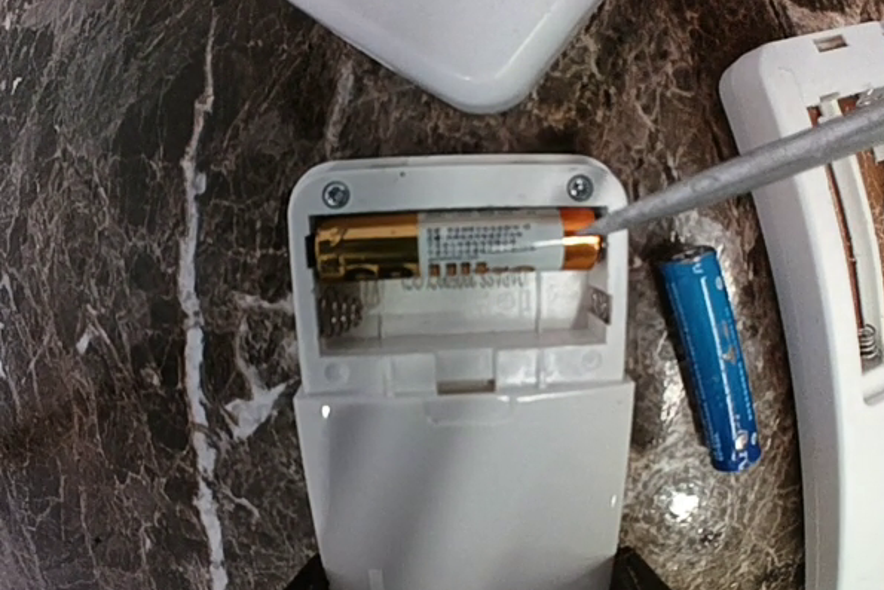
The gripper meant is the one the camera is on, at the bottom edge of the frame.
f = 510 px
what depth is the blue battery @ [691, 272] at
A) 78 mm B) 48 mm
A
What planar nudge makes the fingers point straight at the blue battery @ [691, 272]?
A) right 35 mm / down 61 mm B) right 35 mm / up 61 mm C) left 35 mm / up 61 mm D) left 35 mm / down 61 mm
B
